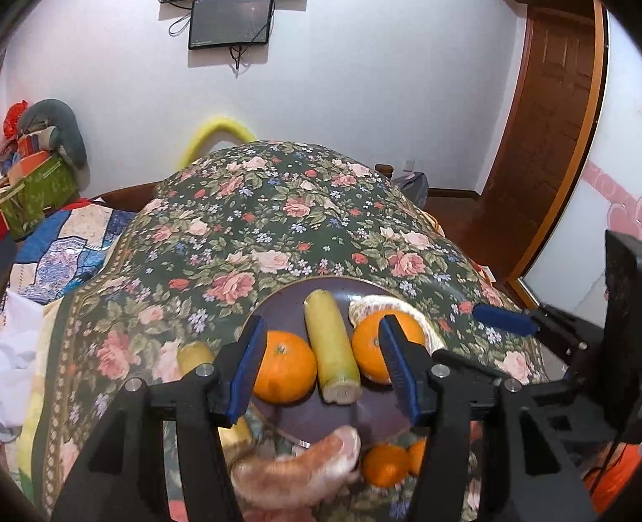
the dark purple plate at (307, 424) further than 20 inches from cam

no

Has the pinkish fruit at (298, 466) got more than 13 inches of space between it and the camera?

no

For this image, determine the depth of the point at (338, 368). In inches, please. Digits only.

7.5

